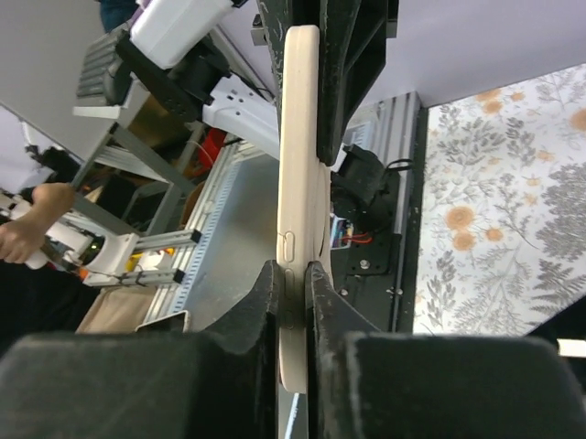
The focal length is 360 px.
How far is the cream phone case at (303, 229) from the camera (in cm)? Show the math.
Actual size ≈ 14.3 cm
Opposite edges: (303, 26), (303, 392)
Size in pixels = 392 − 26 = 366 px
Depth = focal length × actual size ÷ size in pixels = 360 × 14.3 ÷ 366 = 14.1 cm
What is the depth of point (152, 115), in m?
2.93
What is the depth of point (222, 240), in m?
0.82
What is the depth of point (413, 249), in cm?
53.5
